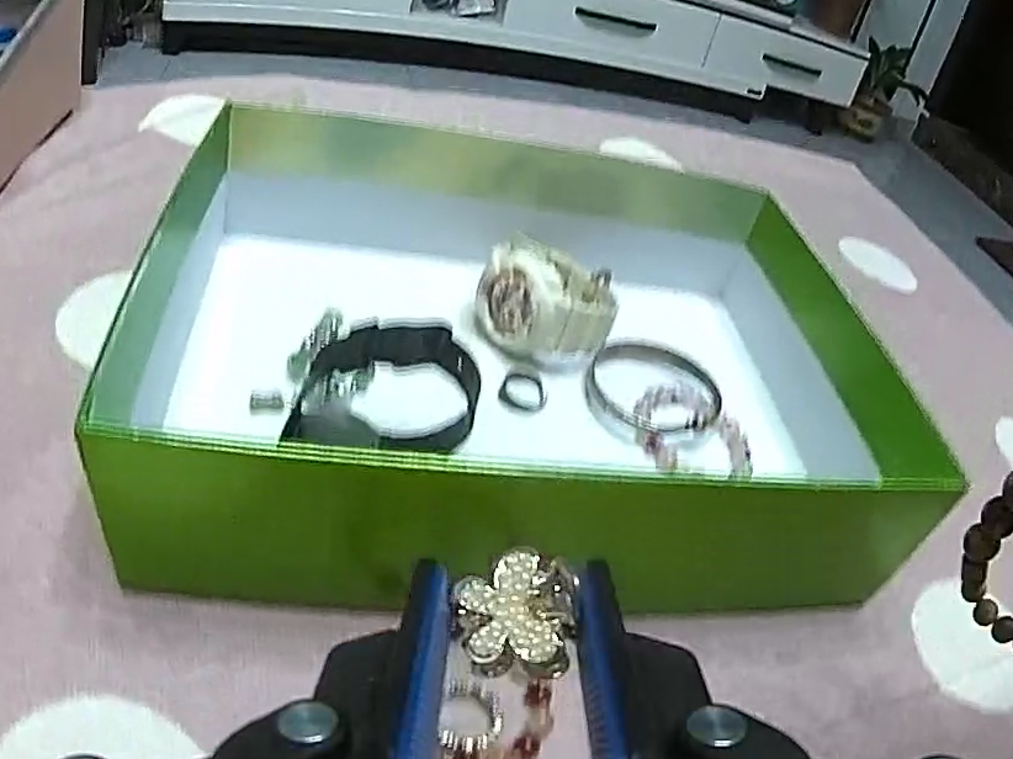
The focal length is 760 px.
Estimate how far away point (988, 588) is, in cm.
29.5
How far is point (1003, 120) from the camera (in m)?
2.437
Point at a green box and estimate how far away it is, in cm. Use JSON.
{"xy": [202, 516], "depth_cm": 18.5}
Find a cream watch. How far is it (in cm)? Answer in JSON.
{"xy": [539, 304], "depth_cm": 31.2}
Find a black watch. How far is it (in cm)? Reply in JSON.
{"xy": [374, 344], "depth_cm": 23.6}
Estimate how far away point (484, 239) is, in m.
0.371
